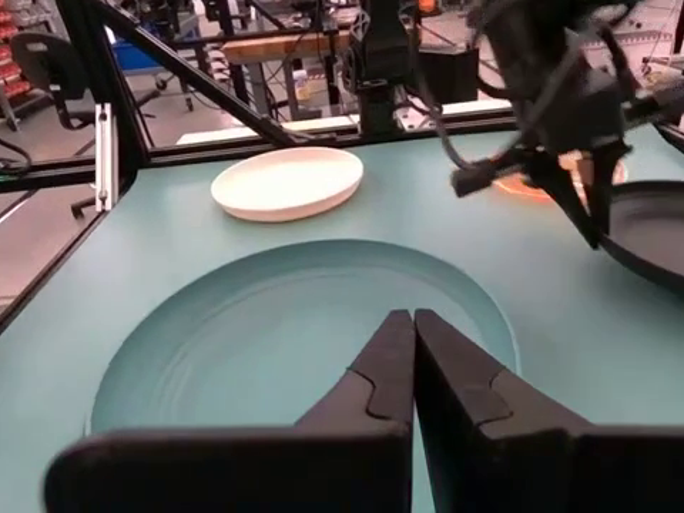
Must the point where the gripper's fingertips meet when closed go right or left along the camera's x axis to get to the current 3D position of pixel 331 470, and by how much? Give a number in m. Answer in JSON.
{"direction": "left", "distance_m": 0.019}

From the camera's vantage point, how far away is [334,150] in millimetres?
629

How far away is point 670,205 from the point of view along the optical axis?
1.329 feet

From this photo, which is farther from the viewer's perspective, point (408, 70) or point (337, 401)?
point (408, 70)

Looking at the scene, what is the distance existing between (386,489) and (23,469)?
1.098 feet

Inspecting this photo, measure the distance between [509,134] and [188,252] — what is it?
46.2 cm

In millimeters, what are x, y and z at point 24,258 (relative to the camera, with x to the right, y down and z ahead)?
(-1581, 11, 2401)

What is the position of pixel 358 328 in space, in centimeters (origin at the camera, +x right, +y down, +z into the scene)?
(1.2, 5.1, 33.1)

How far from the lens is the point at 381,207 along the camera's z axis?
0.512m

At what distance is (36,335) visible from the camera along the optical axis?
400mm

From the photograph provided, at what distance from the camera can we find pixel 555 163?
328 mm

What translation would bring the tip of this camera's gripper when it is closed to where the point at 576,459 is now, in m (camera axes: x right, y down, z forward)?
(0.003, 0.001, -0.068)

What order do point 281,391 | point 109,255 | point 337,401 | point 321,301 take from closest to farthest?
point 337,401 → point 281,391 → point 321,301 → point 109,255

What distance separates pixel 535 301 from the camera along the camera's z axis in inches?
13.87

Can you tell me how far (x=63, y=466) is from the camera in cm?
3.5

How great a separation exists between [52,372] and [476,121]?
60.0 cm

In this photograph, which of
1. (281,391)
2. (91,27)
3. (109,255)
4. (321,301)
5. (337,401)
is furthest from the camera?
(91,27)

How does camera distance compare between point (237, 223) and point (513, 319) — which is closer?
point (513, 319)

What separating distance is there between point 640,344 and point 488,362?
29.1 centimetres

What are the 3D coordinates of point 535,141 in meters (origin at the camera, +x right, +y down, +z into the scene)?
(0.137, -0.081, 0.318)

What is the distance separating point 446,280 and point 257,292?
14.8 cm

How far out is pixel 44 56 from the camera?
221.1 centimetres

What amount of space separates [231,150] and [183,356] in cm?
44.5

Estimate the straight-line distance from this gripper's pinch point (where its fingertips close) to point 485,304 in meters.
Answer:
0.220

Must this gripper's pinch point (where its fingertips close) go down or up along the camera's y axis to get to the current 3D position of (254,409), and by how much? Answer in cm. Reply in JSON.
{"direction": "down", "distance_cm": 7.4}

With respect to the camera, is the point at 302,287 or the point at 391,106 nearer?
the point at 302,287

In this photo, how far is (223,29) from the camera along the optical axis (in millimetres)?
2227
